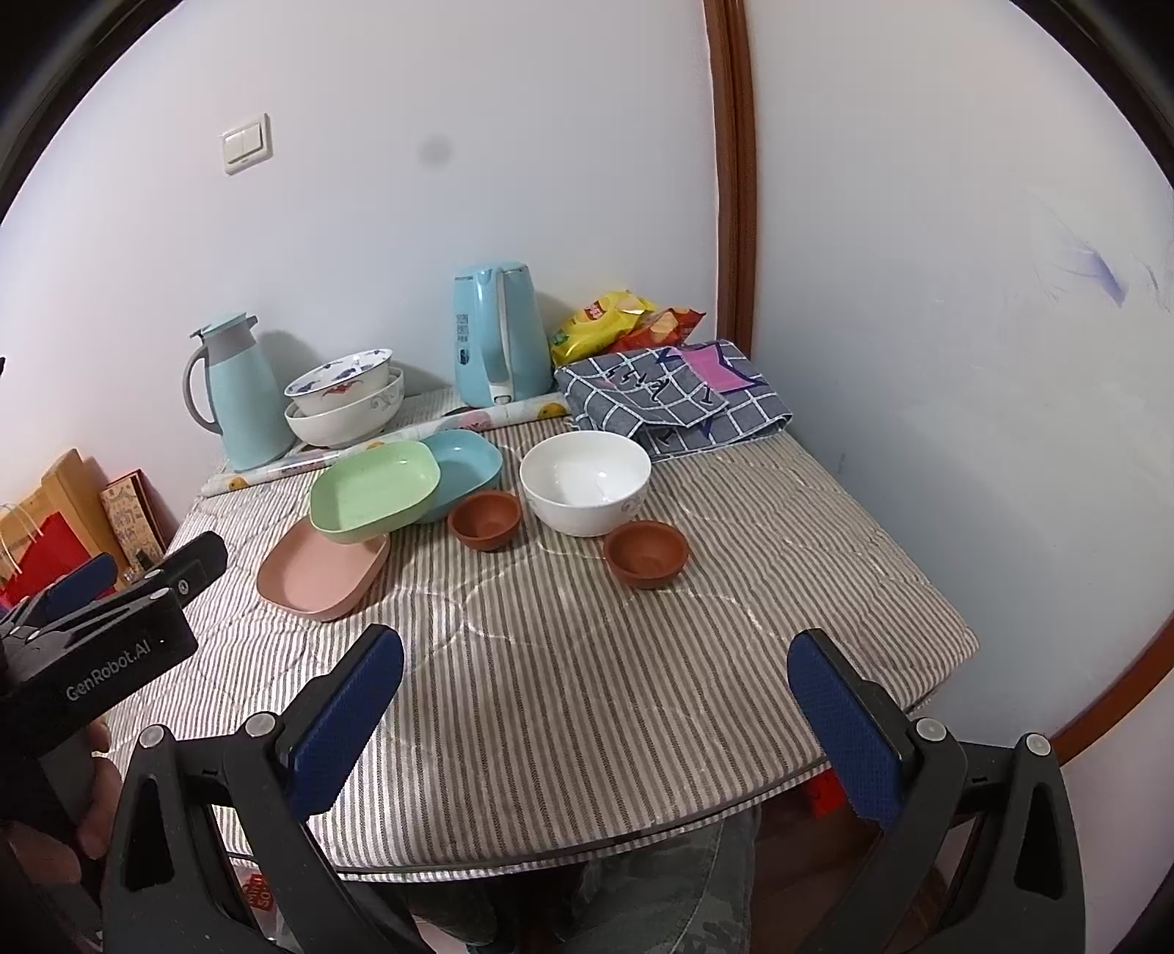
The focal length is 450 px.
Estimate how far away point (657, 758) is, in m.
0.263
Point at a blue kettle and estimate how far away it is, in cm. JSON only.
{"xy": [503, 356], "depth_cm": 54.4}
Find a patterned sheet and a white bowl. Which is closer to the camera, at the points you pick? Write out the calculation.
Patterned sheet: at (569, 713), depth ≈ 29.1 cm
White bowl: at (585, 481), depth ≈ 46.2 cm
Compare the depths: 29.1 < 46.2
Closer: patterned sheet
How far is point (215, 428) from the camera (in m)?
0.511
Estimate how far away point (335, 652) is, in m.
0.327
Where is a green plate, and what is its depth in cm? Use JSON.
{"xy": [376, 492], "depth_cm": 45.0}
